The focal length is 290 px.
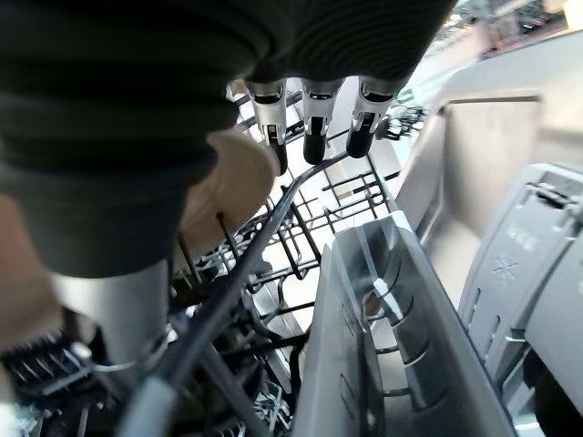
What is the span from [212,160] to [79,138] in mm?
23

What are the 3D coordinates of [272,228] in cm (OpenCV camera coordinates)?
(-0.3, -0.3, 13.7)

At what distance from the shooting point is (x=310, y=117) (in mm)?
153

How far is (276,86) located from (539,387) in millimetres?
162

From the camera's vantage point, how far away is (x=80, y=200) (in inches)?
1.83

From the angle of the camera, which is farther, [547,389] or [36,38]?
[547,389]

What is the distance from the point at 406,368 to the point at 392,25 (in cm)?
8.0

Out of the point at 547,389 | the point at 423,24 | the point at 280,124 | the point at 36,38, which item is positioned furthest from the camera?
the point at 280,124

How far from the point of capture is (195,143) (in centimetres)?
5.1

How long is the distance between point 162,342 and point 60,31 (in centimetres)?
6.2

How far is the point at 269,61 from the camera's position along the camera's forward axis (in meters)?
0.069

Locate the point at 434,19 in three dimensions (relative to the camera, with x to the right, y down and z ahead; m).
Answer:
(0.035, -0.048, 0.064)

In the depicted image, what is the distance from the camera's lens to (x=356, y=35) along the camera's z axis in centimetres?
6.5

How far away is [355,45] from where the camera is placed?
0.068m

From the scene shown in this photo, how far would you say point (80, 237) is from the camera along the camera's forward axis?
5.0 cm

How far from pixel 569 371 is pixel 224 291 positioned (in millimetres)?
112

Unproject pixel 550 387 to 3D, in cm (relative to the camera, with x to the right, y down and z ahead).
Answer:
(10.5, 5.9, 11.0)

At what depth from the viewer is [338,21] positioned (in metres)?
0.062

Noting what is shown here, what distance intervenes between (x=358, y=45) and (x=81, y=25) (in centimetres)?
5.7

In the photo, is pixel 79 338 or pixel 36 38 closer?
pixel 36 38

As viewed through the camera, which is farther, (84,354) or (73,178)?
(84,354)

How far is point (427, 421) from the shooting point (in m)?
0.074

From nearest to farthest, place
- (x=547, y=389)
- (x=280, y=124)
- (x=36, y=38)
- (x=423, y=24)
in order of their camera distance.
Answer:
(x=36, y=38) → (x=423, y=24) → (x=547, y=389) → (x=280, y=124)
